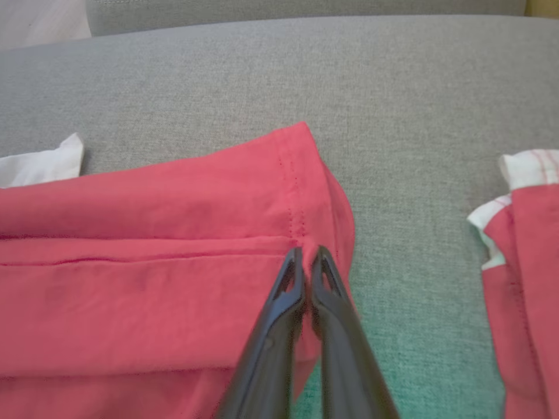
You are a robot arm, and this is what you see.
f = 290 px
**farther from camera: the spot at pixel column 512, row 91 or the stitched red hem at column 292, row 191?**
spot at pixel column 512, row 91

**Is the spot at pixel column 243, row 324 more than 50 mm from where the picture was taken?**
yes

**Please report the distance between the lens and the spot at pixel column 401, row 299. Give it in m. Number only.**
0.112

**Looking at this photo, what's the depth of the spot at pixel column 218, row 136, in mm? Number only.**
168

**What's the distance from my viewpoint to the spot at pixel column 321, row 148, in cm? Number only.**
15.3

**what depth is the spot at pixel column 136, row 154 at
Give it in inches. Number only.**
6.7

